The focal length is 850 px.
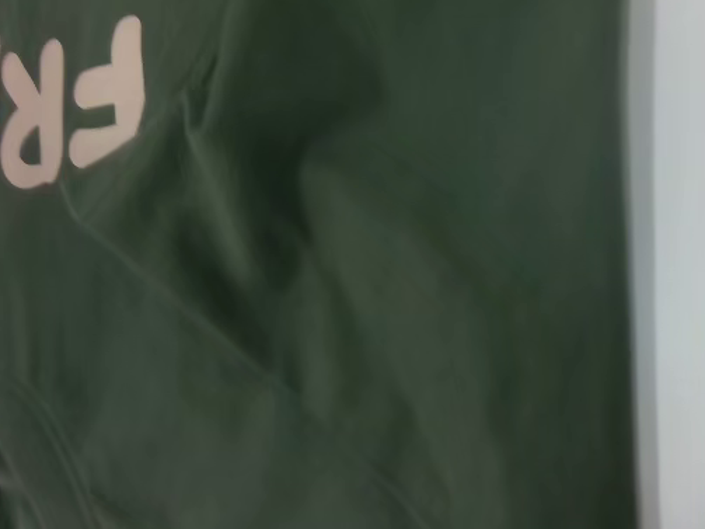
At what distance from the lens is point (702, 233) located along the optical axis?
191mm

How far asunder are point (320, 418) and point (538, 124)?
0.325ft

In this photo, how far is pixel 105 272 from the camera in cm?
28.7

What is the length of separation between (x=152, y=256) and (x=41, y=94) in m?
0.094

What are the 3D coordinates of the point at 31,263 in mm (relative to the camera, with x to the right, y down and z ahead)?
(-114, 0, 306)

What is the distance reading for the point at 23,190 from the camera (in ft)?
1.018

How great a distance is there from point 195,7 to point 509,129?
0.383 ft

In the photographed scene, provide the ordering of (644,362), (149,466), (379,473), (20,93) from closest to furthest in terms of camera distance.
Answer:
(644,362) → (379,473) → (149,466) → (20,93)

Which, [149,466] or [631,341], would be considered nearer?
[631,341]

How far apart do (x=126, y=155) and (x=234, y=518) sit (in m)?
0.112

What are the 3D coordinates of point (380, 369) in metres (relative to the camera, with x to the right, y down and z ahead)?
(0.008, 0.028, 0.228)

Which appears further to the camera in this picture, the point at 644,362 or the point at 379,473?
the point at 379,473

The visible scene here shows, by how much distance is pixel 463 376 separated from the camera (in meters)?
0.215

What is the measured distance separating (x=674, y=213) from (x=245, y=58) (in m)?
0.115

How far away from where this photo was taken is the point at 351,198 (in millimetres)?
235

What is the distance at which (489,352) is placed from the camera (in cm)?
21.2

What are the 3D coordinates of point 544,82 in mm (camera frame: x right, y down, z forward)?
(47, -45, 210)

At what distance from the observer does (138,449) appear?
10.71 inches

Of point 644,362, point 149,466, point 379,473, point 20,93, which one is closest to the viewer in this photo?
point 644,362

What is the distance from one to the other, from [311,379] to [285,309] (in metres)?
0.022

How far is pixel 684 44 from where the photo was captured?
19.7 centimetres

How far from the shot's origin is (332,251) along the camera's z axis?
238mm

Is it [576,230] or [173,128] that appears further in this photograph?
[173,128]
